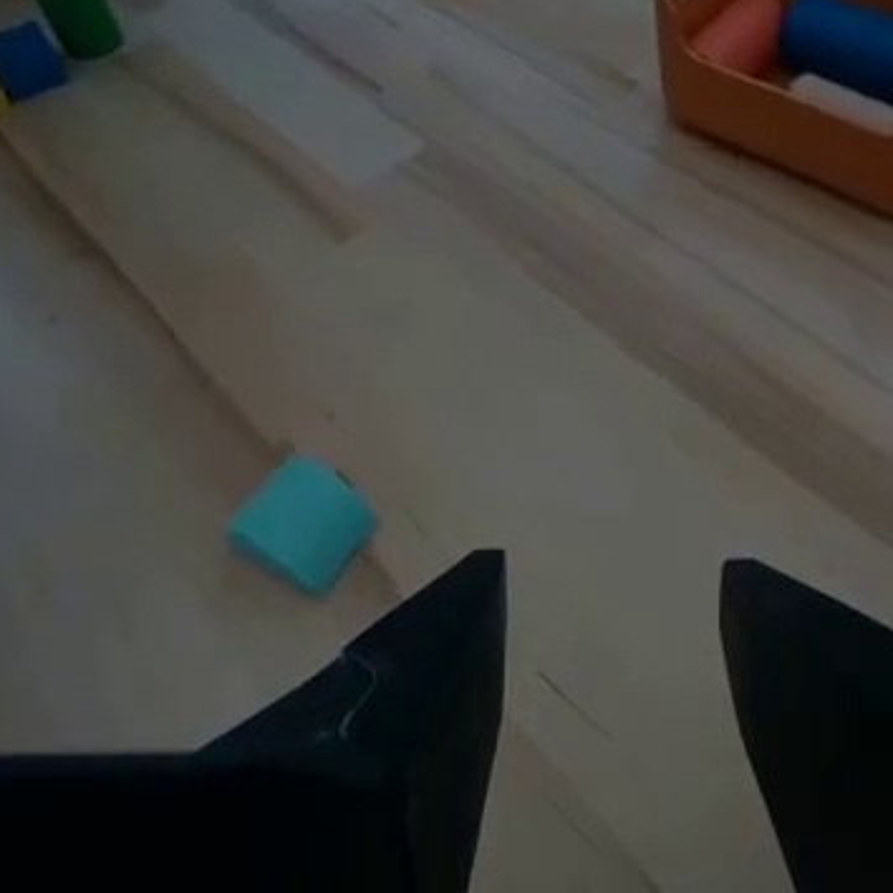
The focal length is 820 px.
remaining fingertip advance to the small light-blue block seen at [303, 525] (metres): 0.114
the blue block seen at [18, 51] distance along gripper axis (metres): 0.334
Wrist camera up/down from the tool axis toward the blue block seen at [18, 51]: up
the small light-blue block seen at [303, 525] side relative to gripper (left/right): left
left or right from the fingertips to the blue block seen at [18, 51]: left
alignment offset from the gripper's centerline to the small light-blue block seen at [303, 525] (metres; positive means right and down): [-0.080, 0.047]
